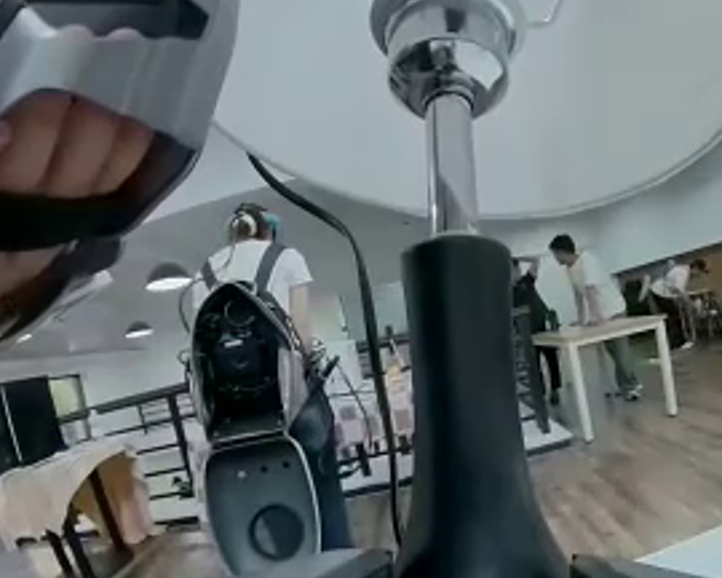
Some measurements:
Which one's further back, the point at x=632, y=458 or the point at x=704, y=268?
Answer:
The point at x=704, y=268
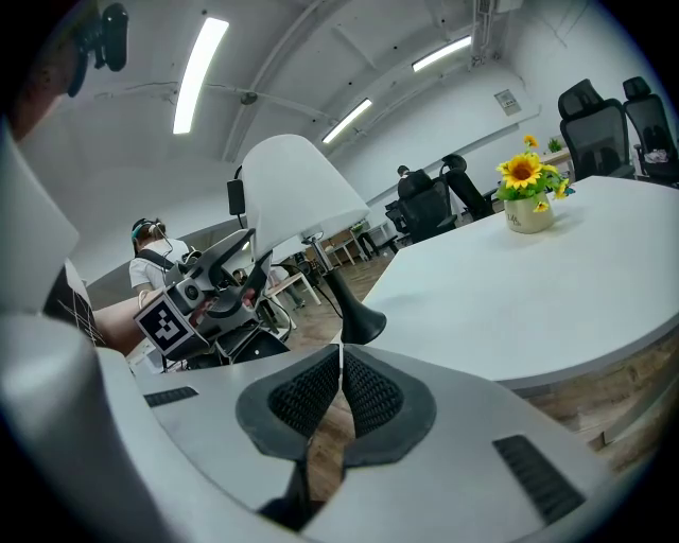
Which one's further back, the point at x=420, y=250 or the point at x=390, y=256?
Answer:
The point at x=390, y=256
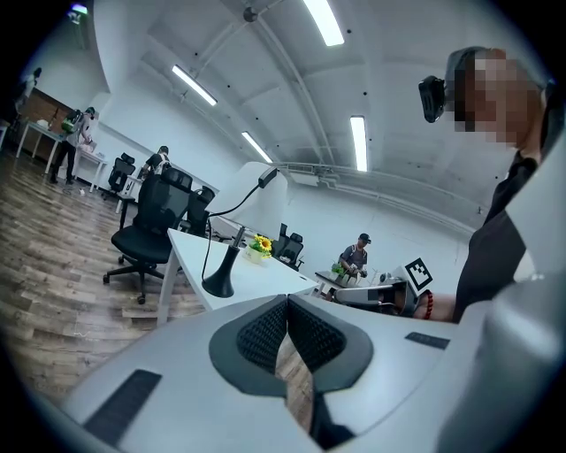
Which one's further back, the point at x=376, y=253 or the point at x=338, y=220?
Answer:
The point at x=338, y=220
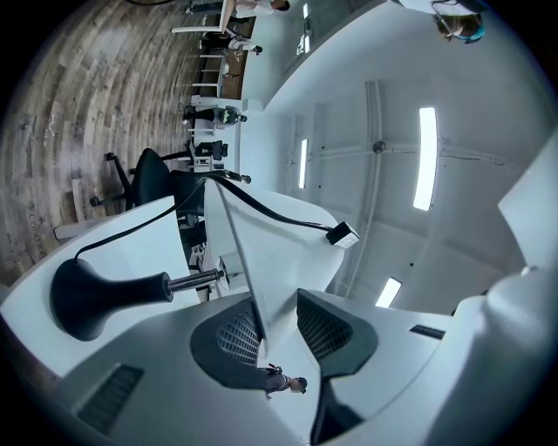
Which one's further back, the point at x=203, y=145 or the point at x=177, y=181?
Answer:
The point at x=203, y=145
